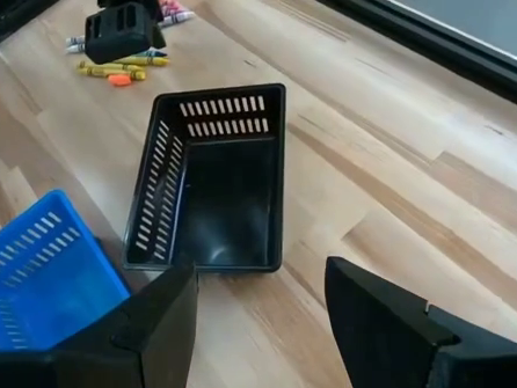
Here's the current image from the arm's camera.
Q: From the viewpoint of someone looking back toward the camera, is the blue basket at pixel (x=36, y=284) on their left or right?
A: right
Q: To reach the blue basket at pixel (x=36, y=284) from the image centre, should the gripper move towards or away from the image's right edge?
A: away from
